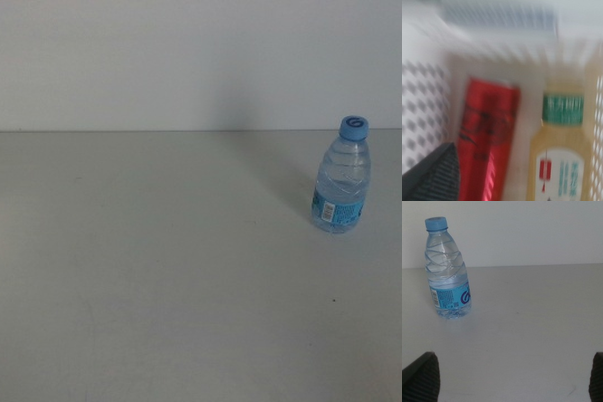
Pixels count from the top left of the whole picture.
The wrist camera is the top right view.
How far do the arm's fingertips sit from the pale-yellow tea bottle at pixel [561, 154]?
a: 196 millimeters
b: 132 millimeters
b: 132 millimeters
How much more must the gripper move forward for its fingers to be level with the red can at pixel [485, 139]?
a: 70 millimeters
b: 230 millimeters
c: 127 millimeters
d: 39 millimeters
c: 127 millimeters
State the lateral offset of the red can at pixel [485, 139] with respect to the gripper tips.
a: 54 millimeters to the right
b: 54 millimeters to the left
b: 54 millimeters to the left
